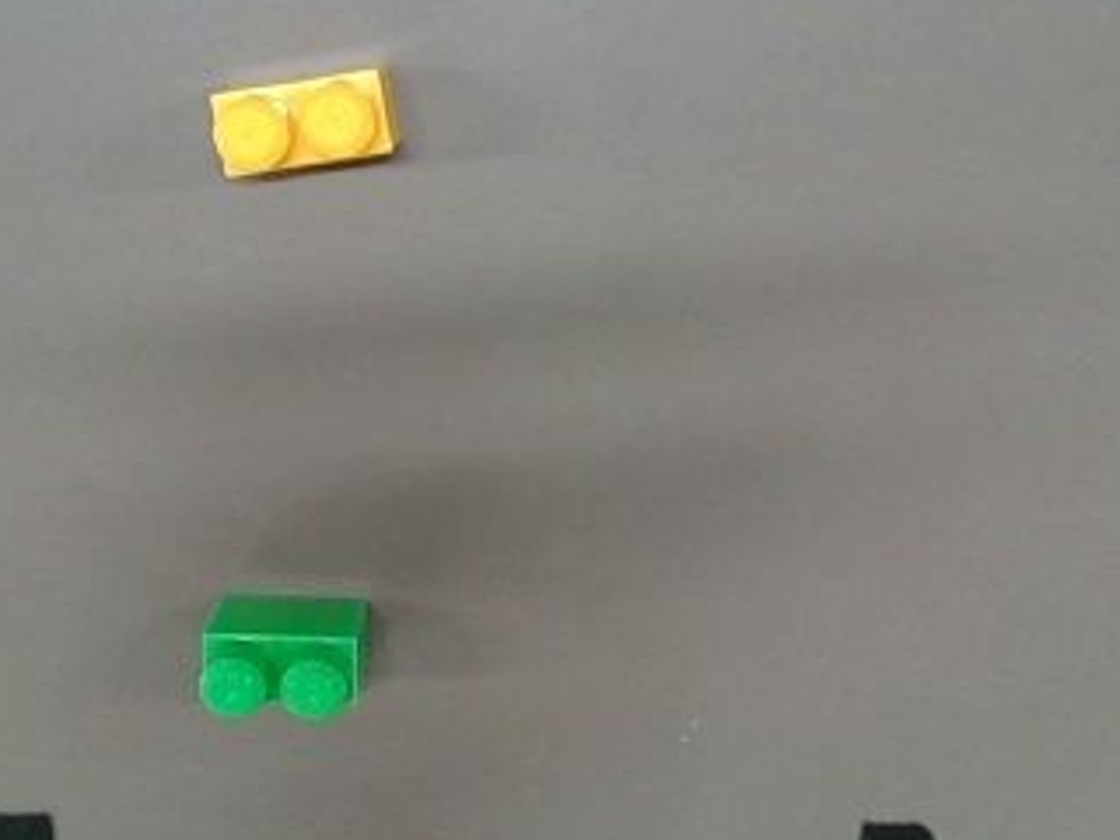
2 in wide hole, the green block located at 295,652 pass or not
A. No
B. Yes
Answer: A. No
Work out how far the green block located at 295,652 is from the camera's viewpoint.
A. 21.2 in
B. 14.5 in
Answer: A. 21.2 in
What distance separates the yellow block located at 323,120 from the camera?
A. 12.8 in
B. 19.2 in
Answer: B. 19.2 in
